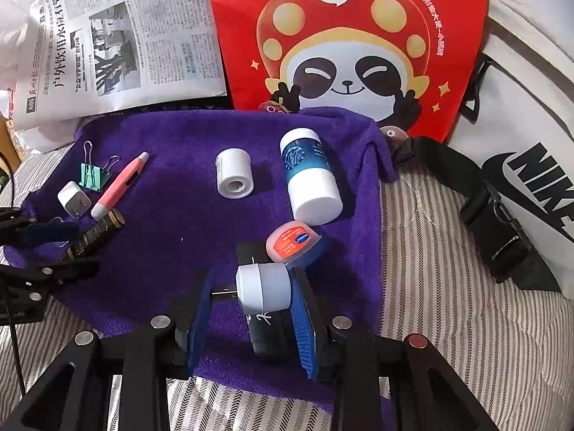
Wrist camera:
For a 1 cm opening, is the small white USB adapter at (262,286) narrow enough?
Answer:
nope
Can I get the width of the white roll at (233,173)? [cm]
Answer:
around 2.7 cm
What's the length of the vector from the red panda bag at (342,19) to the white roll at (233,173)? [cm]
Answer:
around 15.0 cm
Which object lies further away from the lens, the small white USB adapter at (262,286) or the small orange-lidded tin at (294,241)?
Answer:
the small orange-lidded tin
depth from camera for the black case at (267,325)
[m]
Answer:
around 0.141 m
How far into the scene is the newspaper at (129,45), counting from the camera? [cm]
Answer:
around 21.2 cm
